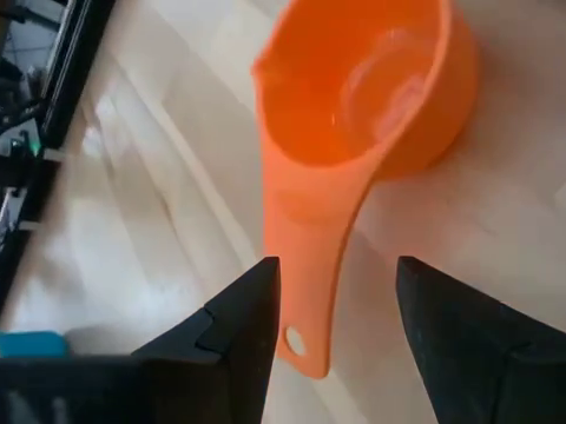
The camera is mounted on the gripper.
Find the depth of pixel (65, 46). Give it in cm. roughly 42.9 cm
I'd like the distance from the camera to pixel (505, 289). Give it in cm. roughly 10.7 cm
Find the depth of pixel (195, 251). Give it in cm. roughly 23.3 cm
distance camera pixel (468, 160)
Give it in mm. roughly 120 mm
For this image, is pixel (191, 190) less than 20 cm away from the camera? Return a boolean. false
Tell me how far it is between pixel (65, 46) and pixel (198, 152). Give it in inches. roughly 11.7 in
